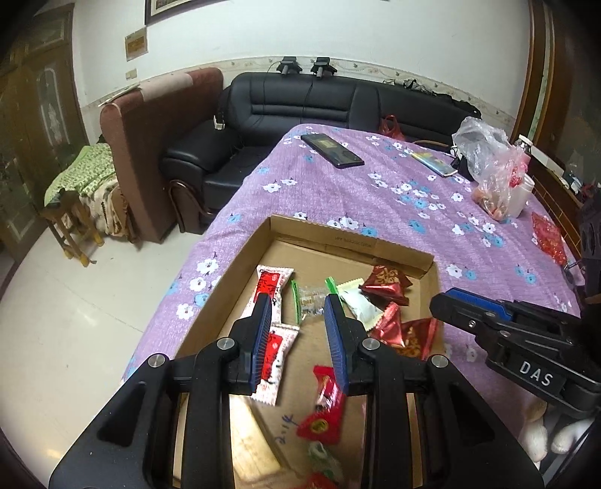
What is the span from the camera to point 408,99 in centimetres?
112.1

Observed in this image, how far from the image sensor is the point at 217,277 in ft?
0.776

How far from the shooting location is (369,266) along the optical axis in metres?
0.269

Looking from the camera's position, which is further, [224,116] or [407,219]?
[224,116]

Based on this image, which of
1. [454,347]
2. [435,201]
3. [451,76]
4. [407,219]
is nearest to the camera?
[454,347]

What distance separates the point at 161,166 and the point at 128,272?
66.9 cm

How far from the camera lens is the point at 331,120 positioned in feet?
4.113

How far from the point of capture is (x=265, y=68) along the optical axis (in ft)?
4.242

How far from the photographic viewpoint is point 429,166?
0.477 metres

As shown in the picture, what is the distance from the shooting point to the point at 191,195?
1.163 m

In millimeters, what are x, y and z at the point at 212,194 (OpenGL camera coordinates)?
(-439, 263, -1116)

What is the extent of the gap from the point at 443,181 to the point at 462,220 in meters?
0.130

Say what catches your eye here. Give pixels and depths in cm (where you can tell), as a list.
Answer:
- black phone (332, 151): 47.4 cm
- red packet (548, 237)
- white packet (361, 307): 20.9 cm
- black sofa (319, 105): 121.6 cm
- wooden stool (70, 230)
- shallow cardboard box (338, 235): 25.8 cm

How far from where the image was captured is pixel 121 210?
42.35 inches

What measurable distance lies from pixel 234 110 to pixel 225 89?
0.706 ft

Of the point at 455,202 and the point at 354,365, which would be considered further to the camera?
the point at 455,202

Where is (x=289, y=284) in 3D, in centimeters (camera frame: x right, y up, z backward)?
(-0.9, -4.1, -24.3)

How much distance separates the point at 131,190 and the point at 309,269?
1.211m
